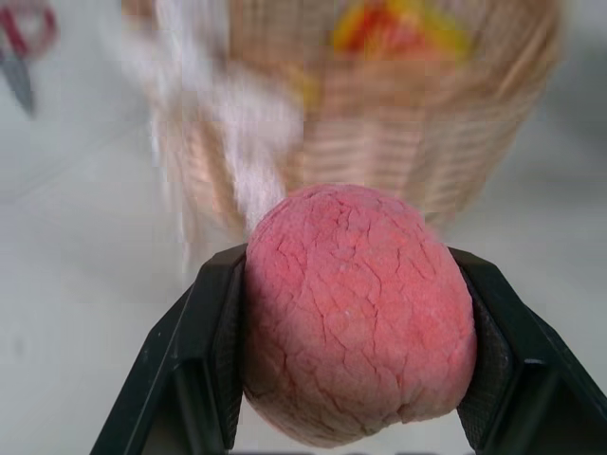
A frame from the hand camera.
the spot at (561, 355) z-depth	60 mm.
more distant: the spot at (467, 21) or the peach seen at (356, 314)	The spot at (467, 21).
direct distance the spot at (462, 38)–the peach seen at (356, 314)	228 mm.
